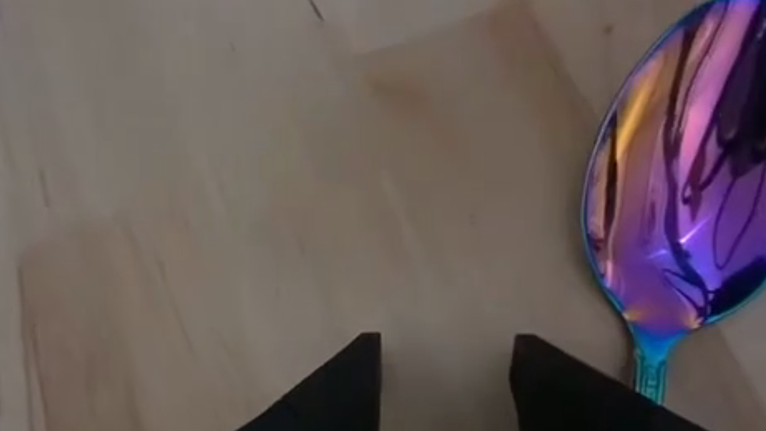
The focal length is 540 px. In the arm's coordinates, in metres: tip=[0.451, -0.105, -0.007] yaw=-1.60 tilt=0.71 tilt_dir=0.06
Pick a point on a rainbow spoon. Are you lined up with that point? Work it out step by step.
Rainbow spoon: pixel (703, 158)
Going straight down, the gripper lands at: (458, 365)
Offset right in the image ≈ 0.041 m
Offset up in the image ≈ 0.027 m
Image right, in the arm's axes = (cos(yaw), sin(yaw)) = (cos(-1.60), sin(-1.60)) = (-0.029, -1.000)
Image up, in the arm's axes = (-sin(yaw), cos(yaw)) = (1.000, -0.029)
Move = offset right × image right + offset up × image up = 0.041 × (-0.029, -1.000) + 0.027 × (1.000, -0.029) = (0.026, -0.042) m
Goal = tip + move = (0.451, -0.105) + (0.026, -0.042) = (0.477, -0.147) m
Distance to move = √(0.026² + (-0.042)²) = 0.049 m
Lined up (within 0.02 m)? 0.049 ≥ 0.02, so no
